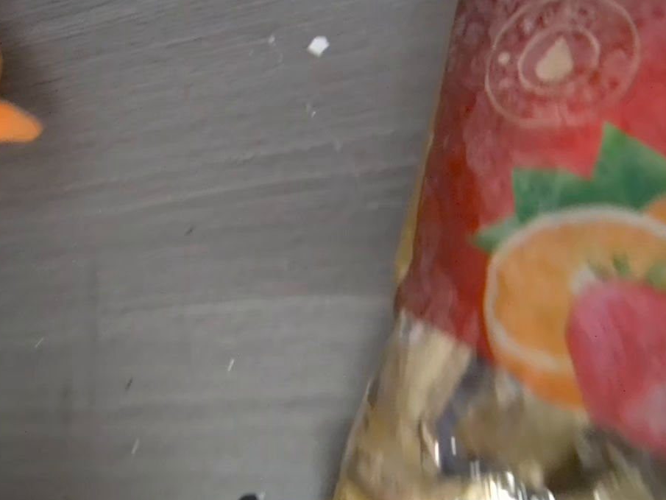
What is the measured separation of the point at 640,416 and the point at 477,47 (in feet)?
0.319

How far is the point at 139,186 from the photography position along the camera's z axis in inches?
7.84

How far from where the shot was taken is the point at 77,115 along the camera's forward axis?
0.210m

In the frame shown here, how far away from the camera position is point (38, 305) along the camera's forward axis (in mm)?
199

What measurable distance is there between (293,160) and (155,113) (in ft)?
0.216

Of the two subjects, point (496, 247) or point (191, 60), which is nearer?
point (496, 247)

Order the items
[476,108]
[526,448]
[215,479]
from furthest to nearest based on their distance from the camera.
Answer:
[215,479] > [476,108] > [526,448]

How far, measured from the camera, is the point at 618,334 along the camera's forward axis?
0.113 meters

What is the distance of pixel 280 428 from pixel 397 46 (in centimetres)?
13.8

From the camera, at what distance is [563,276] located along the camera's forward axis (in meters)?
0.119

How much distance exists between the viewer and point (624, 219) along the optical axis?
0.413 ft

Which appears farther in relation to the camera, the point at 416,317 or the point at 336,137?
the point at 336,137

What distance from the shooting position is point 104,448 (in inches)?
7.32

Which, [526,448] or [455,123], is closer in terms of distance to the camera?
[526,448]

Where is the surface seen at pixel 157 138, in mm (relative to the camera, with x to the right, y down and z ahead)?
(-75, -44, 201)

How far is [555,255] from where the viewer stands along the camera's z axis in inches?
4.75

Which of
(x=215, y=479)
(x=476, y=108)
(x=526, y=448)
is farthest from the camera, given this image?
(x=215, y=479)

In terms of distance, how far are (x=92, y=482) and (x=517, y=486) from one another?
15.5cm

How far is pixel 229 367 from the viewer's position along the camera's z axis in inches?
7.15

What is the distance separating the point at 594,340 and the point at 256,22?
0.163 metres

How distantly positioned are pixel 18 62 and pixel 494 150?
21.7 cm

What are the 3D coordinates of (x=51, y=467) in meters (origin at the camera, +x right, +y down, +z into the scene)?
(-0.114, 0.082, 0.189)

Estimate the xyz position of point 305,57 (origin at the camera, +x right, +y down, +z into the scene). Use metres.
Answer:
(-0.012, -0.071, 0.195)
